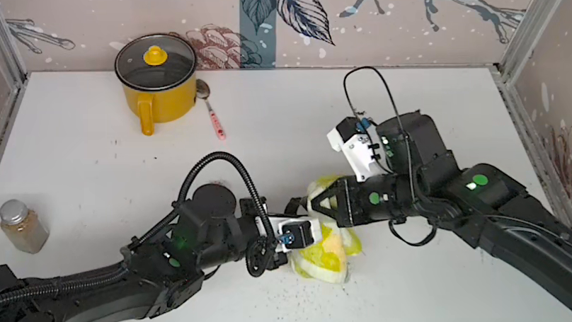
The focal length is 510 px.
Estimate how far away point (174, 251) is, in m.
0.67
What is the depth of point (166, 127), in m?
1.11
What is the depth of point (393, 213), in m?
0.65
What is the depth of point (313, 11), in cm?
116.6
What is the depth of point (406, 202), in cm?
63.3
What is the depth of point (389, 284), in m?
0.91
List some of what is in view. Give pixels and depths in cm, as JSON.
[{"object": "yellow pot with lid", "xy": [156, 72], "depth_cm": 110.4}, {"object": "pink handled spoon", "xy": [202, 89], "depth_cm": 118.7}]
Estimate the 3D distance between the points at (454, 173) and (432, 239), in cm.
10.9
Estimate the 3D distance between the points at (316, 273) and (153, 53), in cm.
55.2
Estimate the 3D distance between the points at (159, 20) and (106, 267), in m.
0.71
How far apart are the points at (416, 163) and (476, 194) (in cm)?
7.6
